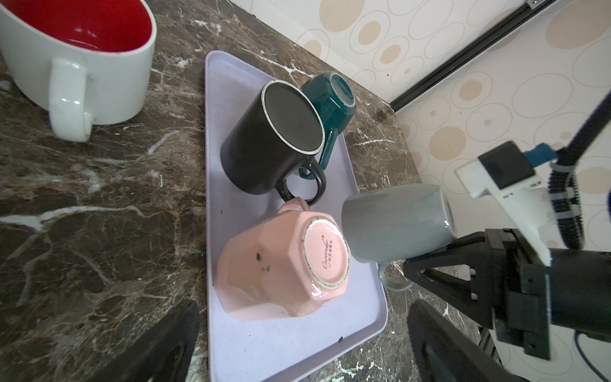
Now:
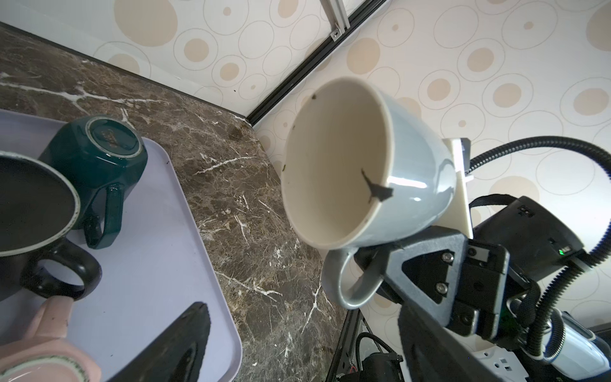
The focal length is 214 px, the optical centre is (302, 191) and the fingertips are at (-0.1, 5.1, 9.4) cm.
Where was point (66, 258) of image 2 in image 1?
[314, 170]
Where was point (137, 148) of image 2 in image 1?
[353, 101]
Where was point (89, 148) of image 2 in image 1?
[331, 93]
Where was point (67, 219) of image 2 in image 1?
[320, 142]
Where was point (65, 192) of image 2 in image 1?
[317, 123]
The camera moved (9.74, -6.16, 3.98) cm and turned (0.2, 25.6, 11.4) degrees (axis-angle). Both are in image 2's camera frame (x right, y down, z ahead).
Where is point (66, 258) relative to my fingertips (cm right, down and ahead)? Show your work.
In image 1: (314, 170)
Lens distortion: small
With the camera's turn undone = (314, 170) rotated by (-0.2, -25.6, -11.4) degrees = (210, 177)
Parallax in x = 210 − 66 = 144 px
Pixels from centre = 210 − 302 = -92 px
Depth = (focal length × move right − pixels from centre × move ahead) / parallax = (214 × 9.74 − (-92) × 3.98) / 144 = (2084.36 − (-366.16)) / 144 = 2450.52 / 144 = 17.0 cm
Right of the camera ≈ -18.9 cm
Down from the camera ≈ 5.0 cm
Offset = (right, down, depth) − fingertips = (-18.9, 5.0, 17.0) − (-0.1, 5.1, 9.4) = (-18.8, -0.1, 7.6) cm
Between the fingers? no
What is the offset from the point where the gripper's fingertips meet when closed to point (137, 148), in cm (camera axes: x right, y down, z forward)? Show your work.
In image 1: (353, 101)
Lens distortion: small
With the camera's turn undone = (353, 101) rotated by (-0.2, -25.6, -11.4) degrees = (237, 102)
Parallax in x = 237 − 137 = 100 px
Pixels from centre = 237 − 302 = -65 px
Depth = (focal length × move right − pixels from centre × move ahead) / parallax = (214 × 9.74 − (-65) × 3.98) / 100 = (2084.36 − (-258.7)) / 100 = 2343.06 / 100 = 23.4 cm
Right of the camera ≈ -18.1 cm
Down from the camera ≈ -4.5 cm
Offset = (right, down, depth) − fingertips = (-18.1, -4.5, 23.4) − (-0.1, 5.1, 9.4) = (-18.0, -9.6, 14.0) cm
Between the fingers? no
